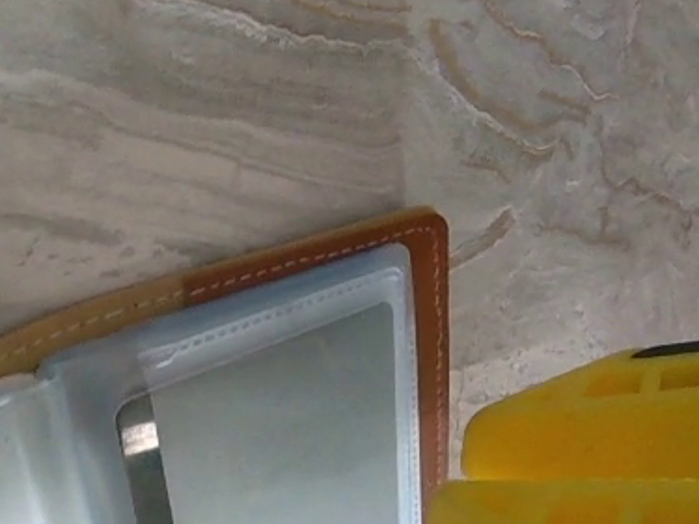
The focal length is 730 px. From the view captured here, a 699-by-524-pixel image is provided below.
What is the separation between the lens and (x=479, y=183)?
167 millimetres

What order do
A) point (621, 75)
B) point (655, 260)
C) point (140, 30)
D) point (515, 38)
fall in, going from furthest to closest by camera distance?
point (655, 260) > point (621, 75) > point (515, 38) > point (140, 30)

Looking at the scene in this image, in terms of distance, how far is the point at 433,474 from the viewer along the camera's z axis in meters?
0.17

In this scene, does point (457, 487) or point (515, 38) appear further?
point (515, 38)

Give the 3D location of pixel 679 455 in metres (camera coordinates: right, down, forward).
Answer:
(0.058, 0.034, 0.131)

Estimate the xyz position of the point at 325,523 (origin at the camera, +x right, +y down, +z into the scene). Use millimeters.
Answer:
(-5, 52, 141)

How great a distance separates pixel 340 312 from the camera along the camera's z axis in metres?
0.13

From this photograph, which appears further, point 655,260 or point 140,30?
point 655,260

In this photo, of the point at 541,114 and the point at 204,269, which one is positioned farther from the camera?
the point at 541,114

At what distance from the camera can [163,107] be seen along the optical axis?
111 mm

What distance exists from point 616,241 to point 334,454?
116 millimetres

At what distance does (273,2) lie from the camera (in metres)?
0.12

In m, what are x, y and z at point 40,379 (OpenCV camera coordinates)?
(-0.044, 0.017, 0.100)

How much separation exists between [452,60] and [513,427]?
0.07 meters

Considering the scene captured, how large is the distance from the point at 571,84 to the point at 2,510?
15.2 cm

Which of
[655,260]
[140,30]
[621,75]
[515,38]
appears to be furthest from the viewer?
[655,260]

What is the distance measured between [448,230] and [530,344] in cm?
5.5

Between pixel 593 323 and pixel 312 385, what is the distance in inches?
4.50

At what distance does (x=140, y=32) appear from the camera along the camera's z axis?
0.11m

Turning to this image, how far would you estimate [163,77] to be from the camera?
0.362 ft

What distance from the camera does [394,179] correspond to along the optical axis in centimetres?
14.8

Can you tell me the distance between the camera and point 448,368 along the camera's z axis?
168 millimetres

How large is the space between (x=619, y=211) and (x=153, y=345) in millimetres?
148
